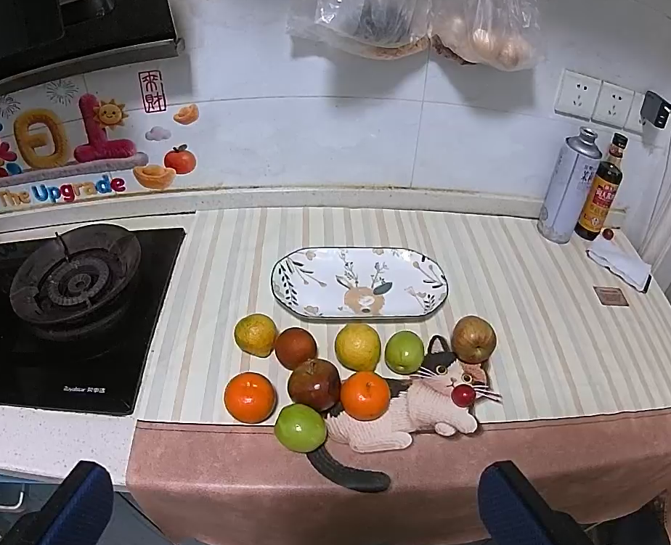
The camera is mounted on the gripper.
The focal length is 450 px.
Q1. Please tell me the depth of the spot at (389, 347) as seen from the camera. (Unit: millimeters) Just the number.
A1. 597

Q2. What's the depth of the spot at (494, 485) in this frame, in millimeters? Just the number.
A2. 100

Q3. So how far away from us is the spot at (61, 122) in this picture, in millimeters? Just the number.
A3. 709

